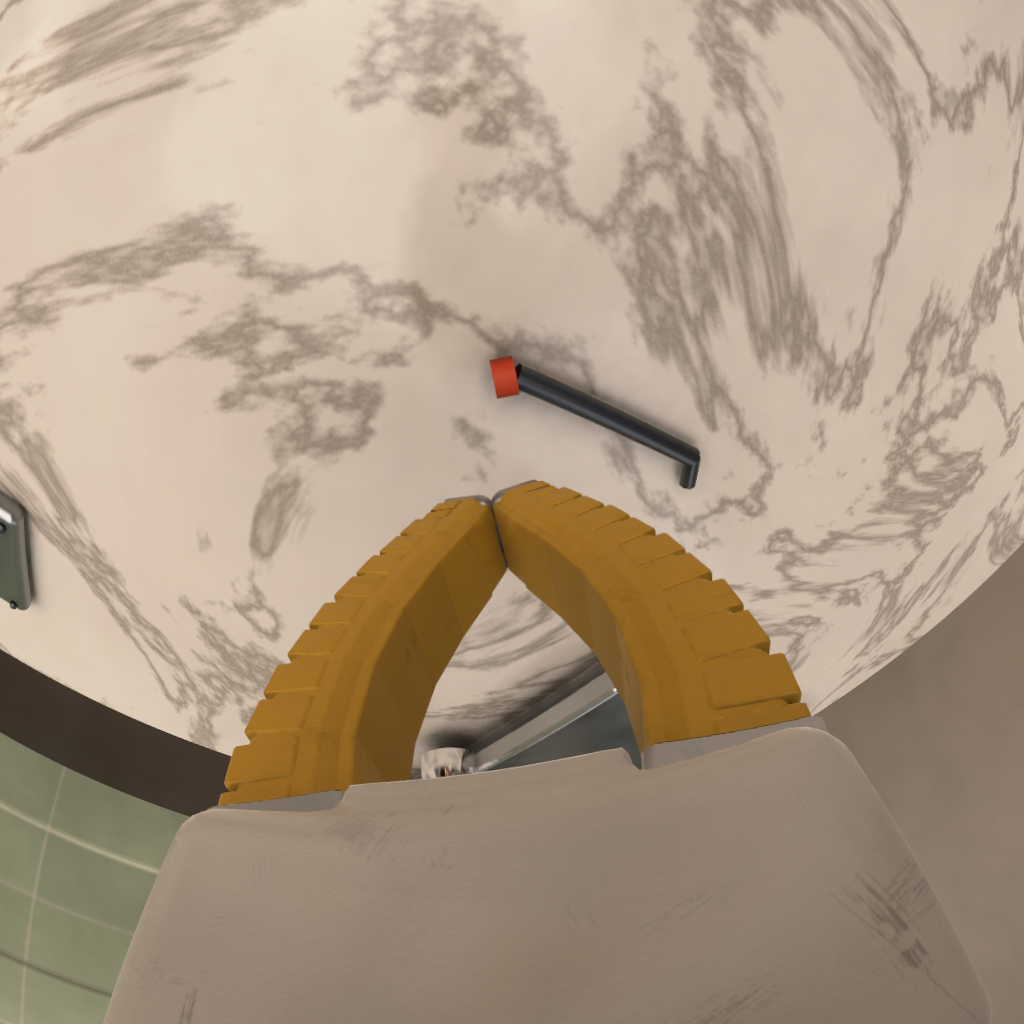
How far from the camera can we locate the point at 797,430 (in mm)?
258

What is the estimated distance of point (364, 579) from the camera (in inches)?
4.75

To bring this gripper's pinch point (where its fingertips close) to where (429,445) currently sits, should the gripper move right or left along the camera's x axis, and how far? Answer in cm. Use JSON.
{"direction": "left", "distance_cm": 3.7}

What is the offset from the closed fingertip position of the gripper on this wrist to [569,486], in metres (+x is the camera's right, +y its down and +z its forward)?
(0.036, -0.020, 0.100)

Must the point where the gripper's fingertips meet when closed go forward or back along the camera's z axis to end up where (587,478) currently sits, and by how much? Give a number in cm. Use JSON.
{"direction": "forward", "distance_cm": 9.8}

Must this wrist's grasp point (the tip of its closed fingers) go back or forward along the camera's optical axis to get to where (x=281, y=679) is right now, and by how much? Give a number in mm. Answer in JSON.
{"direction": "back", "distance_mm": 81}

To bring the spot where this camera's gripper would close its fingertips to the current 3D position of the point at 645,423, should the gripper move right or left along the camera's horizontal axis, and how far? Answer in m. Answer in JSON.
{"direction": "right", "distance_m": 0.070}

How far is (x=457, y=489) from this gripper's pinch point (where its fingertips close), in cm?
9.9

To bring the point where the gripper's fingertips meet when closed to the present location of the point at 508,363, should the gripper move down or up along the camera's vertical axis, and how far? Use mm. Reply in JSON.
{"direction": "up", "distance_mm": 70}

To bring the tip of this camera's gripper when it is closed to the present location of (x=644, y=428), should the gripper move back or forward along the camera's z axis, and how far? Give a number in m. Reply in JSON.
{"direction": "forward", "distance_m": 0.067}

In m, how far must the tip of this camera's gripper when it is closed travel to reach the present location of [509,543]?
0.01

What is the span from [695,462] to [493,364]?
12.1 cm

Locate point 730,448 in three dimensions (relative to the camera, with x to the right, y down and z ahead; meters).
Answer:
(0.125, -0.036, 0.262)

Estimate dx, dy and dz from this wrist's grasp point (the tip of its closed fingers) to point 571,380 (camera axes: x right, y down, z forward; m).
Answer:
(0.032, -0.068, 0.060)

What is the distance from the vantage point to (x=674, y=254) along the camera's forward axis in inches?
7.51

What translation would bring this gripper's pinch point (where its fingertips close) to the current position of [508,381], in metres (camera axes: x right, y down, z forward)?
(0.003, -0.062, 0.038)

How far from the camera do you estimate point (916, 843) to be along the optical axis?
1122 mm

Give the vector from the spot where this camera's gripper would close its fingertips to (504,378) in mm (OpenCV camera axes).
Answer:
(1, -63, 38)
